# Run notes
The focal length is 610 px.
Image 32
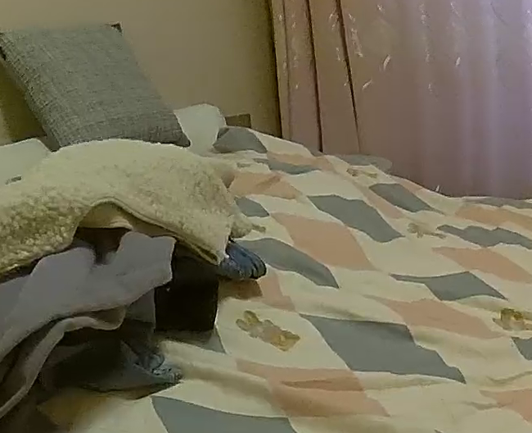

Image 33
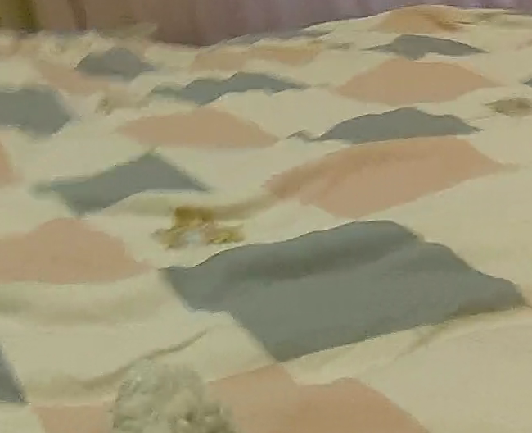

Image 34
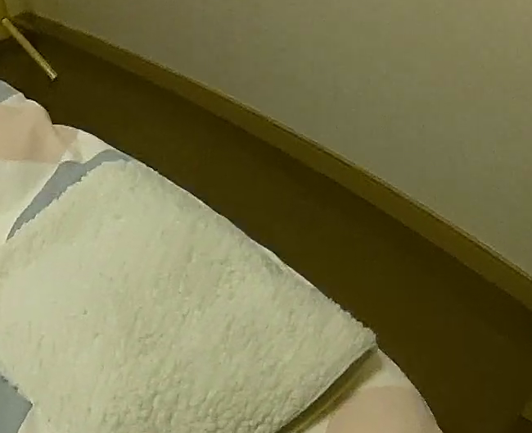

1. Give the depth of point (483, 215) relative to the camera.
5 ft, roughly.
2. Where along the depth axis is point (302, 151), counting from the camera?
I'd say 5 ft.
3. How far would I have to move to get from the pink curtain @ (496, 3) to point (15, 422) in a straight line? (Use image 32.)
Estimated: 6 ft.
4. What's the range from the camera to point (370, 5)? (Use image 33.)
Close to 5 ft.
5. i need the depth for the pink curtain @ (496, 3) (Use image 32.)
Around 6 ft.
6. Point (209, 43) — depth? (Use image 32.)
Maybe 7 ft.
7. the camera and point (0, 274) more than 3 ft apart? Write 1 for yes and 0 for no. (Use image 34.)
0
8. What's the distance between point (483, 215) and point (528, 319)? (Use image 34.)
~1 ft
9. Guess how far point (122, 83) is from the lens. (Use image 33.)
3 ft or so.
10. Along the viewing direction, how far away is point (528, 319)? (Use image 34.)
Roughly 4 ft from the viewpoint.
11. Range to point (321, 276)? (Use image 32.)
It's 3 ft away.
